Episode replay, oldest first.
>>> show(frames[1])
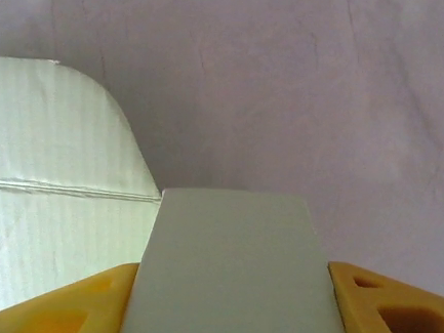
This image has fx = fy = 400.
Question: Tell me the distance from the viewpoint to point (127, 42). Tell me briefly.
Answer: 13.6 cm from the camera.

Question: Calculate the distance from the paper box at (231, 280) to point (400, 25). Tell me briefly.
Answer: approx 11.5 cm

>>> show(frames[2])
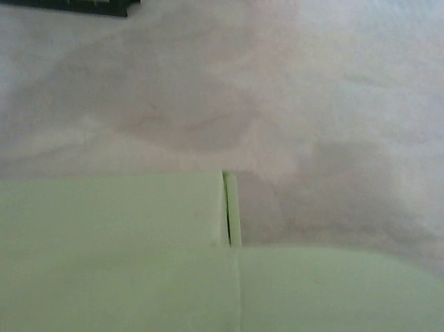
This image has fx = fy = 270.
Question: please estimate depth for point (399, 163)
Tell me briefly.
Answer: Point (399, 163) sits about 20.0 cm away.

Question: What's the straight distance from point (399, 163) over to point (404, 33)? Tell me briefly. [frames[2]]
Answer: Around 18.5 cm, point to point.

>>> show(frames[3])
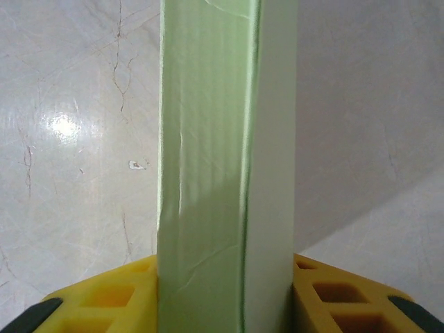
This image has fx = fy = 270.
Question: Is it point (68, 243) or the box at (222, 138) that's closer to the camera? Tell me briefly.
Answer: Pretty sure it's the box at (222, 138).

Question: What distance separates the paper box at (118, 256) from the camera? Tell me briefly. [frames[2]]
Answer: Depth: 12.4 cm.

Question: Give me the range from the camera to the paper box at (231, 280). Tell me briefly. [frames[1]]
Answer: Maybe 8.8 cm.

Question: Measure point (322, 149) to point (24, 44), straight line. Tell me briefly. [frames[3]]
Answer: The distance is about 21.1 cm.

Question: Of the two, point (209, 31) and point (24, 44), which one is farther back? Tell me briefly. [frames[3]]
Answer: I think point (24, 44).

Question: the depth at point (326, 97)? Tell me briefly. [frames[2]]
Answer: Looks like 24.2 cm.

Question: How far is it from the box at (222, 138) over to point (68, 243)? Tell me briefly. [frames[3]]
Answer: They're about 15.2 cm apart.

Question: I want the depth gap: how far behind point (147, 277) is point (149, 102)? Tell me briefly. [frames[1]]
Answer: Estimated 5.7 cm.

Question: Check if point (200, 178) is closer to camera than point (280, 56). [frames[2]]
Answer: yes

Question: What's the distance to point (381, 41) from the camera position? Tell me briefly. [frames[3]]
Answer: The depth is 18.2 cm.

